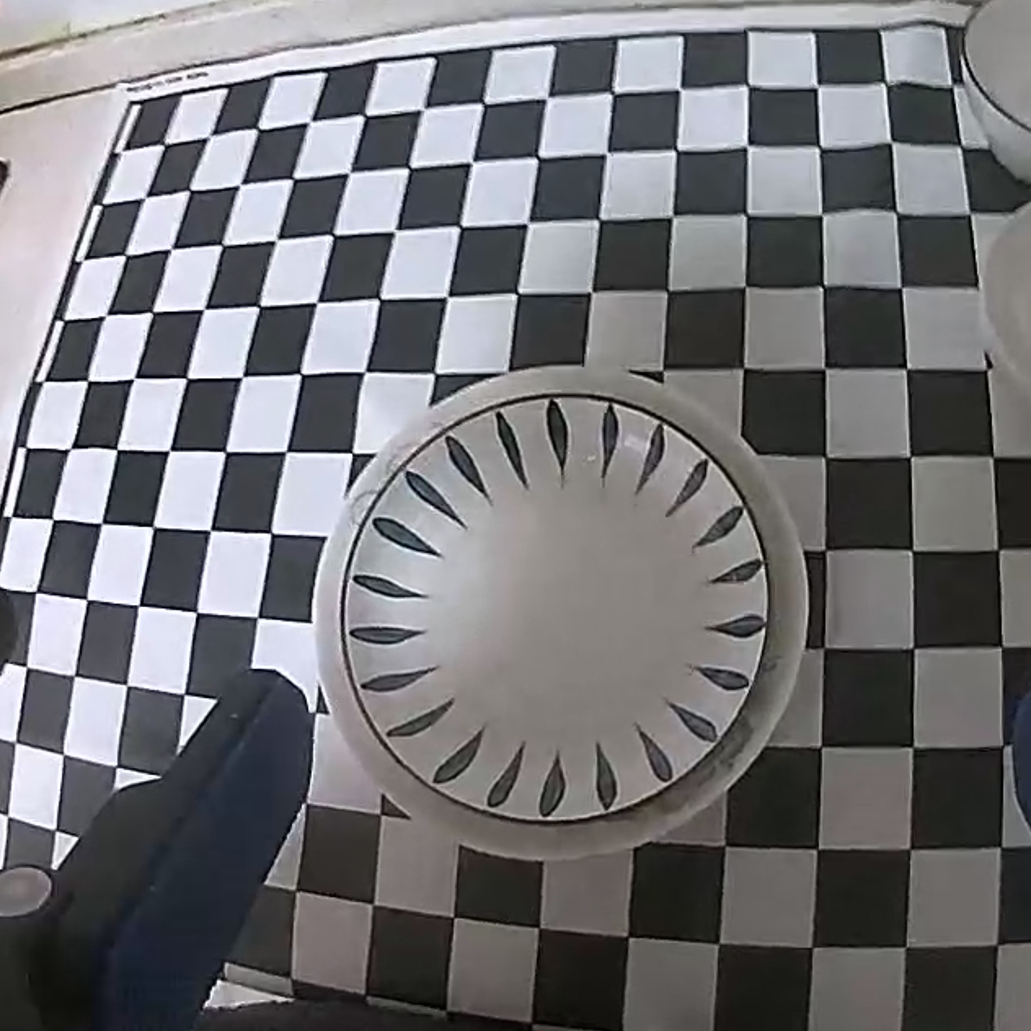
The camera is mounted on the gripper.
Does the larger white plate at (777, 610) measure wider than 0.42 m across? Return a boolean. false
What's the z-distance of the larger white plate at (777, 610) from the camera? Estimated at 35.3 cm.
